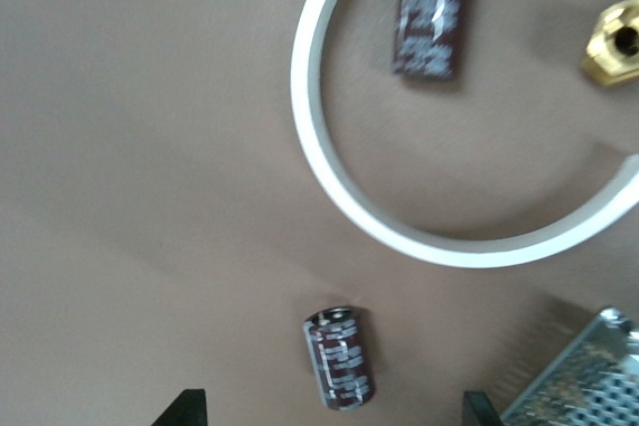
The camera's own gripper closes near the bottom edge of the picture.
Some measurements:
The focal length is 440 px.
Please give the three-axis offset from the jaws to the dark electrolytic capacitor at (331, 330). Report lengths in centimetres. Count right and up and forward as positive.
-0.5, +1.8, +5.3
